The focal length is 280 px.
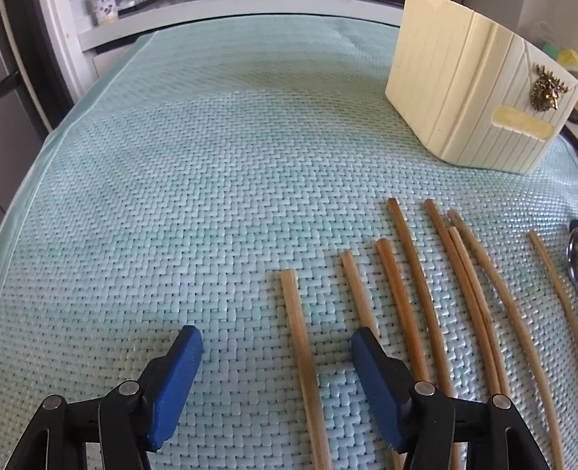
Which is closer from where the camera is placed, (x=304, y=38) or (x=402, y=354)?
(x=402, y=354)

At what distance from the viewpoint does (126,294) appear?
0.433 ft

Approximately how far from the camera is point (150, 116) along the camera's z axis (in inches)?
9.09

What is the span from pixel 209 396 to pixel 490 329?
0.152 metres

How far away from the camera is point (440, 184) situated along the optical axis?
191 mm

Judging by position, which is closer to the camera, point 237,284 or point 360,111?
point 237,284

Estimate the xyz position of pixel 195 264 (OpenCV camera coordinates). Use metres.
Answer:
(-0.050, 0.015, 0.145)

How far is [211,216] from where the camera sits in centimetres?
16.3

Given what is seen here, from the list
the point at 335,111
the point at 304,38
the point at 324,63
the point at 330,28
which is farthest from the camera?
the point at 330,28

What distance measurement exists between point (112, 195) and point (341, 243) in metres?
0.158

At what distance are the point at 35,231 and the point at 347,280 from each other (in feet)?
0.743

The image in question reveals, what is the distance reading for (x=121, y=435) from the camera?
0.047 m

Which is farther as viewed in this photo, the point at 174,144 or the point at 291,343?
the point at 174,144

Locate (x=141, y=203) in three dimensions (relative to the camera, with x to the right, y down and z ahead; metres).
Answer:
(-0.097, -0.022, 0.168)

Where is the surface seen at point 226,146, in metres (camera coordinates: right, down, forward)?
(-0.046, -0.066, 0.201)

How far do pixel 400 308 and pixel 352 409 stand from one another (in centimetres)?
5.6

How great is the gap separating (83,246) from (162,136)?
0.111 m

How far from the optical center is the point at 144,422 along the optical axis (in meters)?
0.056

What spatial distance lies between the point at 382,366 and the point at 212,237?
0.111 m

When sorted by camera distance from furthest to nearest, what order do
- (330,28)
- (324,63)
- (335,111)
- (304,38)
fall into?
1. (330,28)
2. (304,38)
3. (324,63)
4. (335,111)

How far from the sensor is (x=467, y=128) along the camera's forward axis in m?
0.164

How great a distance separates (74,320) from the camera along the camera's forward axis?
0.120 meters

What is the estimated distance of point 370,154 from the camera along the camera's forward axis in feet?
0.668
